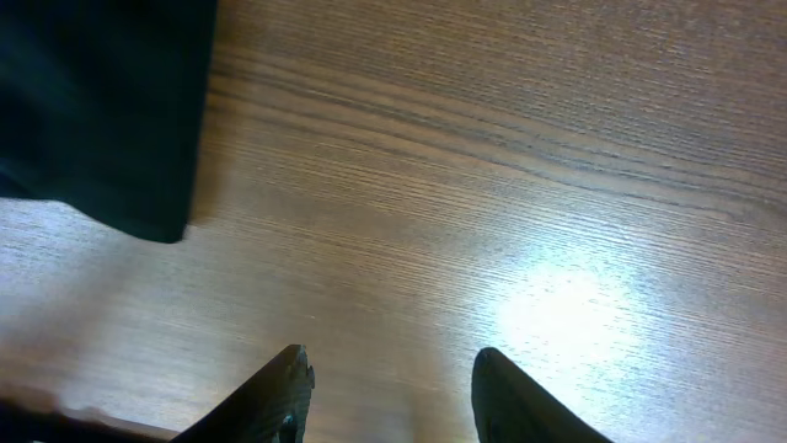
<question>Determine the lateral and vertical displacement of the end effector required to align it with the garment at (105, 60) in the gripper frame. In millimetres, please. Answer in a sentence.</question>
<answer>To line the gripper up with the garment at (105, 60) in its own frame, it should move 159 millimetres to the left and 61 millimetres up.</answer>
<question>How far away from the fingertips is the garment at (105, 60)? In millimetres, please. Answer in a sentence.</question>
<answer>The garment at (105, 60) is located 235 millimetres from the end effector's fingertips.</answer>
